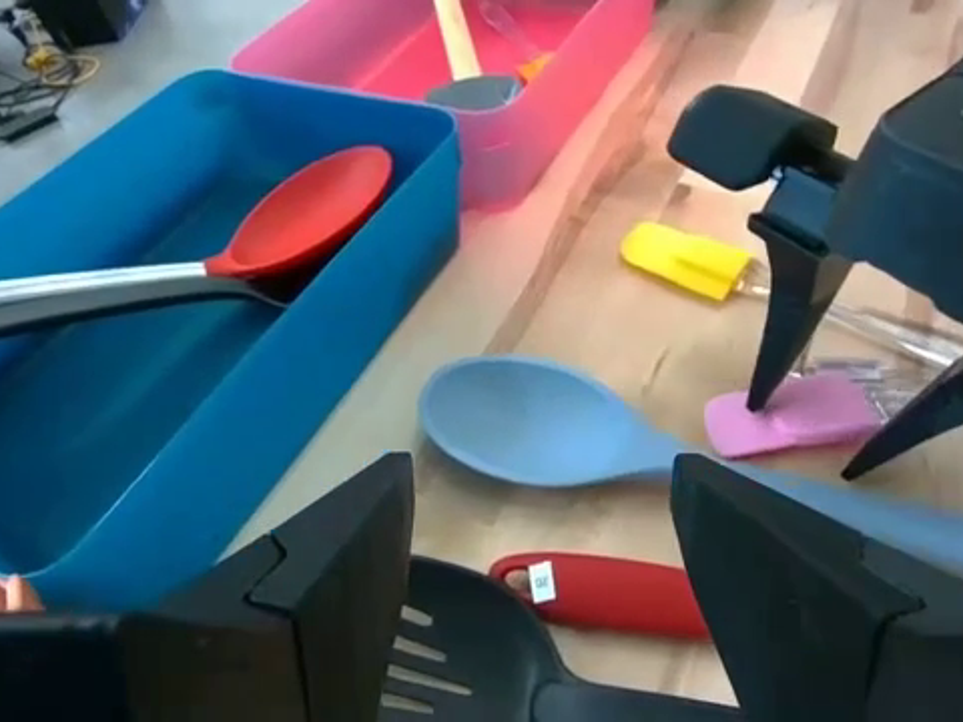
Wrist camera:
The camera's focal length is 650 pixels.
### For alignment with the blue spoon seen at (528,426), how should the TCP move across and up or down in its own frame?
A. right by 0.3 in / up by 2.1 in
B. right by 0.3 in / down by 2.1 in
B. right by 0.3 in / down by 2.1 in

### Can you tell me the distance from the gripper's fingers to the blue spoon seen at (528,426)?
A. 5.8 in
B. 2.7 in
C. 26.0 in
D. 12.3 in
A. 5.8 in

